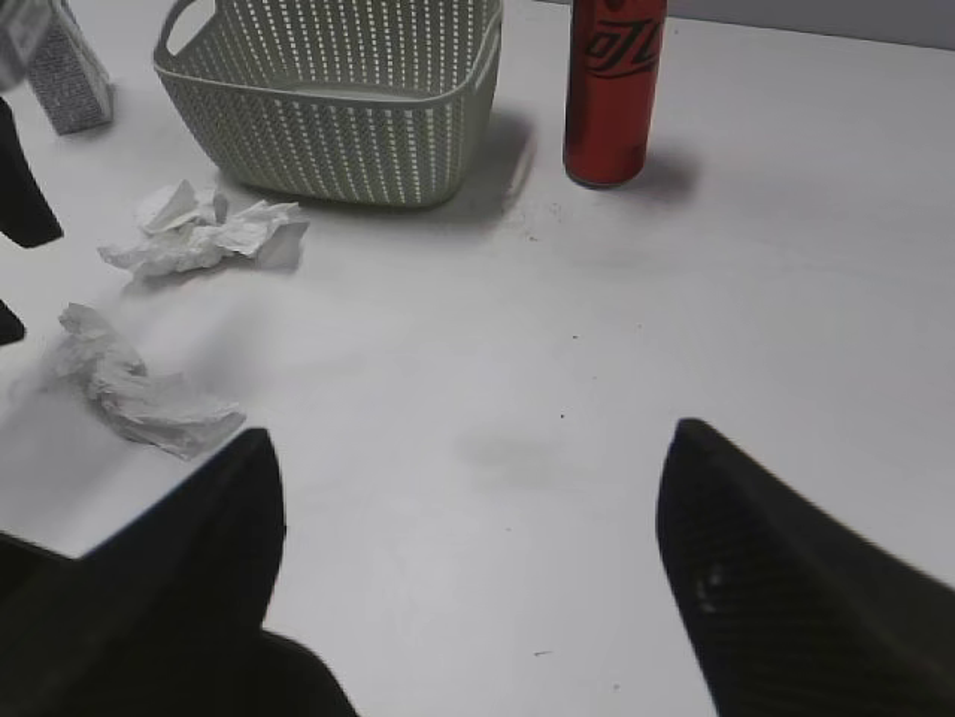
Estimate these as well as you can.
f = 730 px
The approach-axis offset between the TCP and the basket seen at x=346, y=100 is 0.305 m.
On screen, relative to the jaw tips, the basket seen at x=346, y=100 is higher.
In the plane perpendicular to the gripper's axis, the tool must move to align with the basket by 0.061 m to the left and 0.024 m up.
